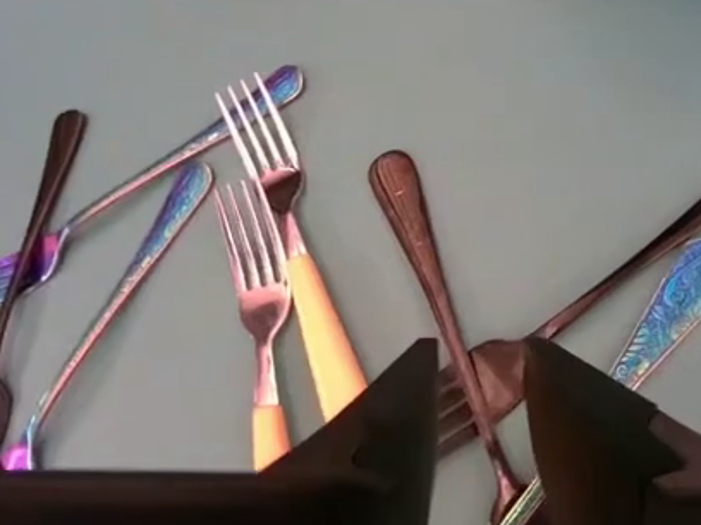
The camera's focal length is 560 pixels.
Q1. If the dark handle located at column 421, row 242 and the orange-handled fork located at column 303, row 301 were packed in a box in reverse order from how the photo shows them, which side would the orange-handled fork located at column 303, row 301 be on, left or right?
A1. right

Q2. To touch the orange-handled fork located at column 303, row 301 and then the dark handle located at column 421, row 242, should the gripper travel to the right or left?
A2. right

